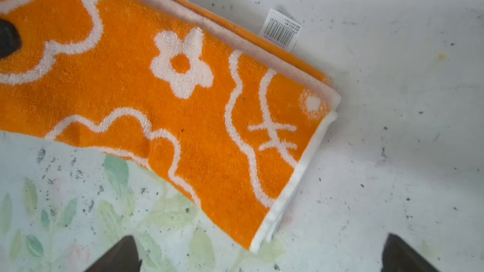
Q: If the robot grabbed at the view's centre and missed the patterned towel at (134, 77), on which side of the patterned towel at (134, 77) did that attempt land, left or right?
A: right
Q: Which way, right or left, should you tell someone standing behind the camera and facing the same way to turn so the patterned towel at (134, 77) is straight ahead?
A: left
